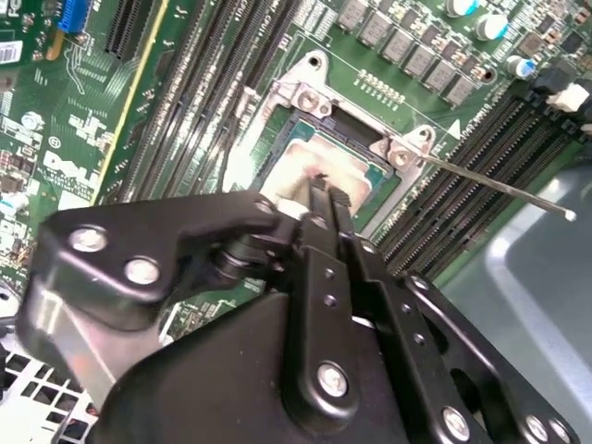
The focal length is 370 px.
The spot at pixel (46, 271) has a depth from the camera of 66 mm.
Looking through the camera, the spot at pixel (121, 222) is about 78 mm away.
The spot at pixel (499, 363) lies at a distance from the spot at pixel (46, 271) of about 111 mm.
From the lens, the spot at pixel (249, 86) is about 148 mm away.
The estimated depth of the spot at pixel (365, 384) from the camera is 76 mm.
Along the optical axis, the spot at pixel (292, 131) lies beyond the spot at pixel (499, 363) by 53 mm.
